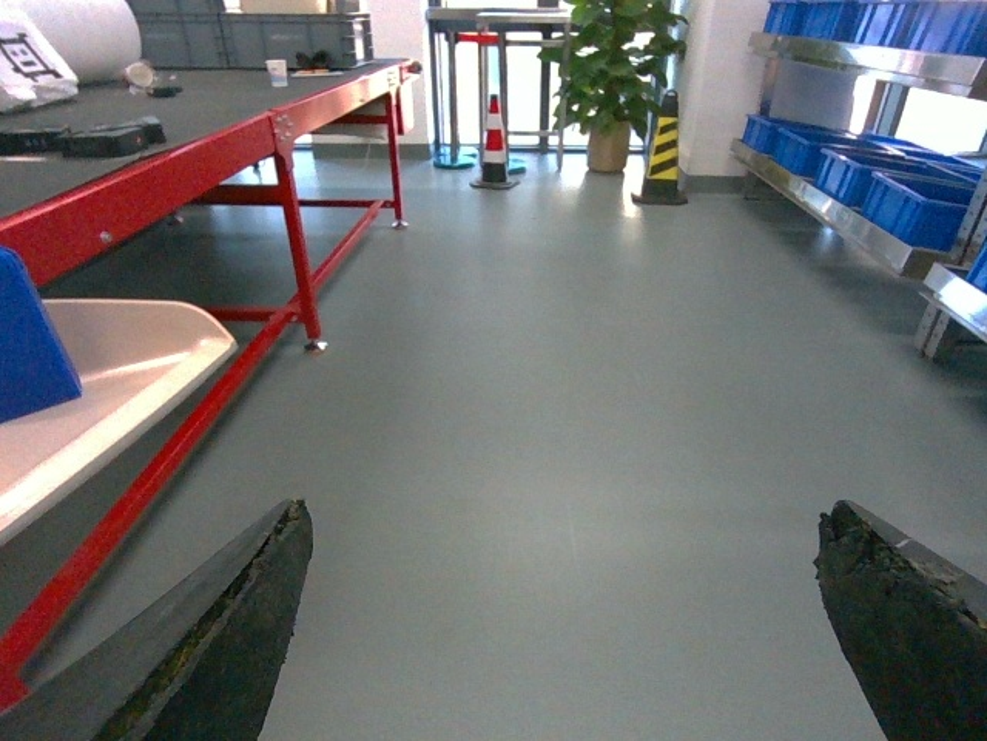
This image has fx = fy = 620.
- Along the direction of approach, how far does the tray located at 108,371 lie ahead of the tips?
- 8.4 in or so.
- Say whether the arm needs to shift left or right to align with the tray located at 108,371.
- Left!
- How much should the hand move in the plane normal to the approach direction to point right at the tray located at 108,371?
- Move the gripper 9.0 in left and 3.7 in down.
